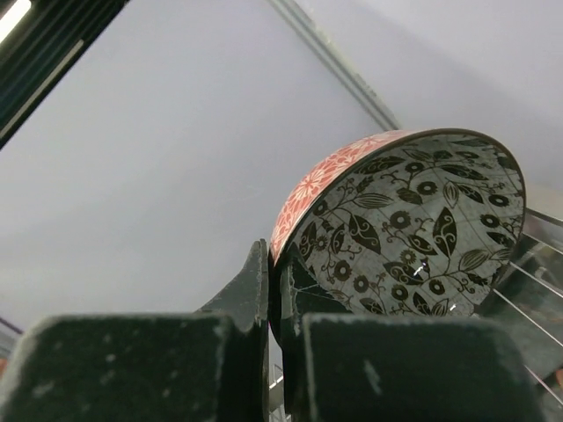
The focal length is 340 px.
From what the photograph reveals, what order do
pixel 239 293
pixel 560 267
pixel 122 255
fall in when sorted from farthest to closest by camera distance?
1. pixel 122 255
2. pixel 560 267
3. pixel 239 293

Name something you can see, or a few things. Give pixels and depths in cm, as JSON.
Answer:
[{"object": "bowl", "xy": [414, 229], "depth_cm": 18.3}]

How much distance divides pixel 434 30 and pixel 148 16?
56.5 cm

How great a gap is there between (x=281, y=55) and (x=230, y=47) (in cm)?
11.4

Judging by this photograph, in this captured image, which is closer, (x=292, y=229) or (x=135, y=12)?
(x=292, y=229)

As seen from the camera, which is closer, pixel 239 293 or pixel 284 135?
pixel 239 293

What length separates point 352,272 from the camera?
7.19 inches

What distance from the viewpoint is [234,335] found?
0.04 metres

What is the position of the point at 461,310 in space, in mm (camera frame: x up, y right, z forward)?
(-51, 92, 174)

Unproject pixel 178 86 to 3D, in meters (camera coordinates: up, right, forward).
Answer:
(0.275, -0.226, 0.747)

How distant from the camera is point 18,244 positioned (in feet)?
2.54

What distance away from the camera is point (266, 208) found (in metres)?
0.85

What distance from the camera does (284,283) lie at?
9.8 centimetres

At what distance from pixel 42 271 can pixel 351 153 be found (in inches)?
35.64

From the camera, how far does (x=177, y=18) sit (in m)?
0.72

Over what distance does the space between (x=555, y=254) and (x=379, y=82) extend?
1.592ft

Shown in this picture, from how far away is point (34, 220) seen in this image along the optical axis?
766 mm

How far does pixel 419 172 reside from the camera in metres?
0.17
